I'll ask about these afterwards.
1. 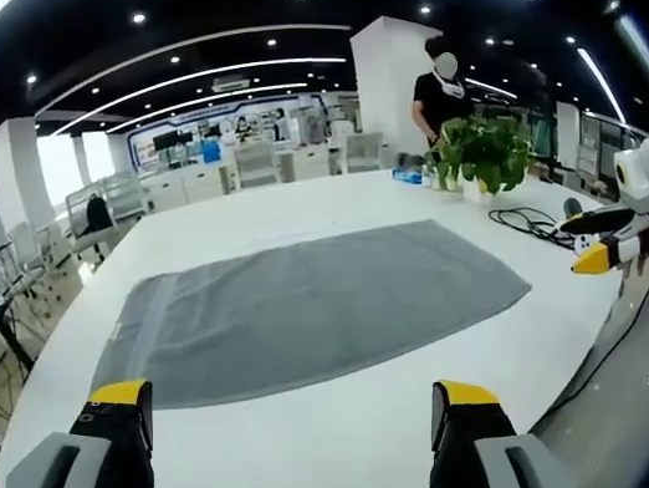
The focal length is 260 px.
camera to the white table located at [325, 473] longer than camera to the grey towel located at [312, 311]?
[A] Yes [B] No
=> [B]
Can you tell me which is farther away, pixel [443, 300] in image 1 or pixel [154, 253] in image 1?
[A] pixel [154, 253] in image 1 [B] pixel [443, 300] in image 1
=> [A]
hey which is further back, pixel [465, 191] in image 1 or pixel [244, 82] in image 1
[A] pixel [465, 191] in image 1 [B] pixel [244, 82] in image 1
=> [B]
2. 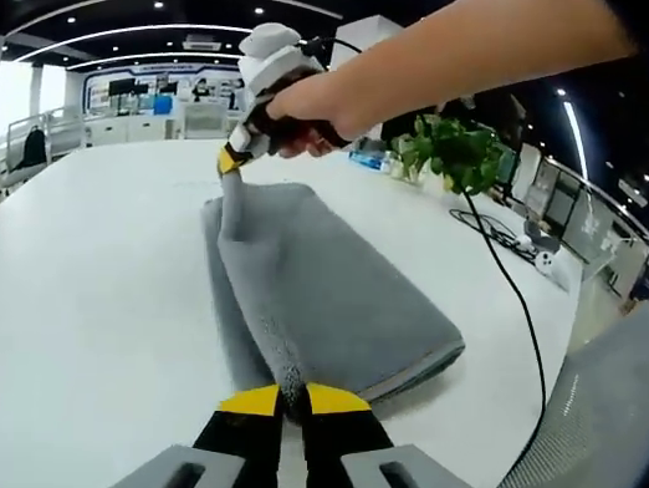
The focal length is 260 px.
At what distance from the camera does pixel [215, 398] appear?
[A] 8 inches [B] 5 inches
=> [B]
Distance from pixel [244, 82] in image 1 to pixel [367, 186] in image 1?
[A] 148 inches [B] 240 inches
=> [B]
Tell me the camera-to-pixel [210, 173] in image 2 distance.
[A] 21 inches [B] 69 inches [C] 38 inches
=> [A]
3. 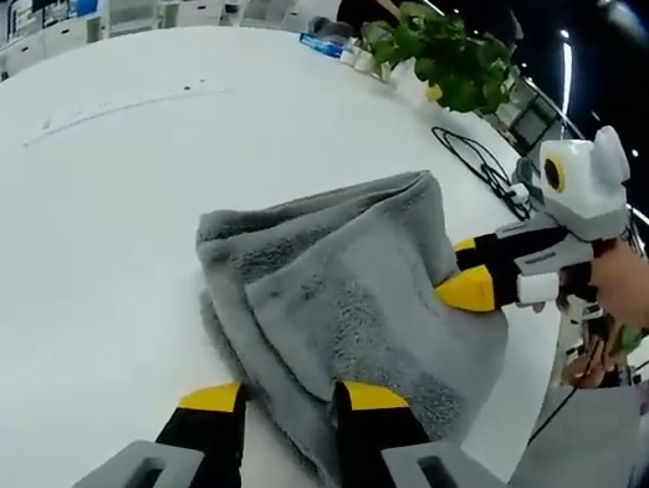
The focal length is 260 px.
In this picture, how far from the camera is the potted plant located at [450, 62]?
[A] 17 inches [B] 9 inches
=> [A]
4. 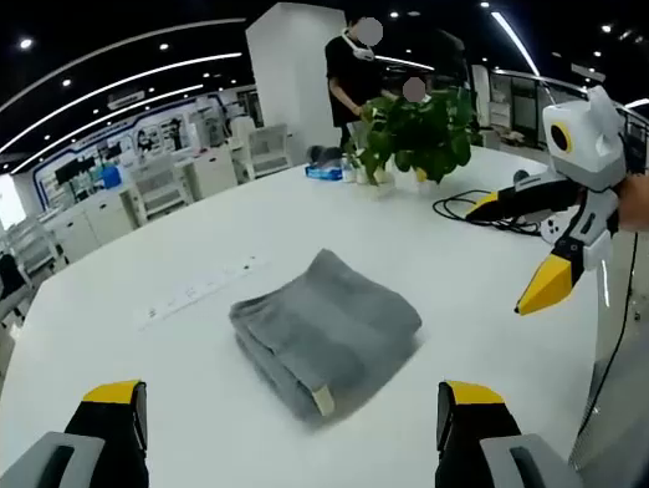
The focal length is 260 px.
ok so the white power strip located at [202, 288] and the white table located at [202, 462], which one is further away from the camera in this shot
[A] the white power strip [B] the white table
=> [A]
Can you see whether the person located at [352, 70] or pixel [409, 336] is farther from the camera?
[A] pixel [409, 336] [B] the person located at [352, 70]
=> [B]
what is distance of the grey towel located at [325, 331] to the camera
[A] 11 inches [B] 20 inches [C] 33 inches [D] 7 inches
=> [A]
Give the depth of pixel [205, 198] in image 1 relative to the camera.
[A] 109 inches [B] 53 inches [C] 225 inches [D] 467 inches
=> [A]
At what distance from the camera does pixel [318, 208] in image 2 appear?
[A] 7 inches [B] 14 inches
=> [B]
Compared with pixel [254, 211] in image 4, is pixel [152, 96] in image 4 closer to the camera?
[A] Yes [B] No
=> [B]
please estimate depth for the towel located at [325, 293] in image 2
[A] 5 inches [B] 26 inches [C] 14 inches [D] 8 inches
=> [D]
